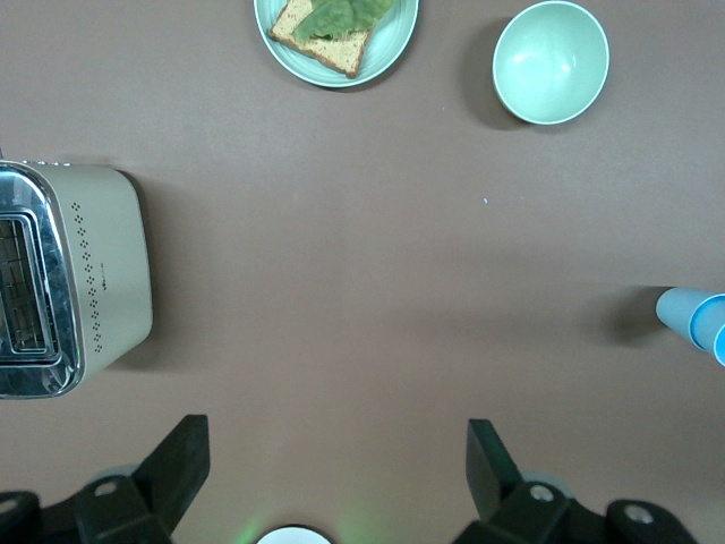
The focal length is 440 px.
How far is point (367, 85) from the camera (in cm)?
56.5
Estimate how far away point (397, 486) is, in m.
0.686
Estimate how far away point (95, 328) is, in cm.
48.7
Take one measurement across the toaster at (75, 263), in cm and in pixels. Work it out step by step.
Real span ≈ 25.2 cm
Endpoints: (75, 164), (75, 387)
Apparent span = 387 - 164 = 223 px
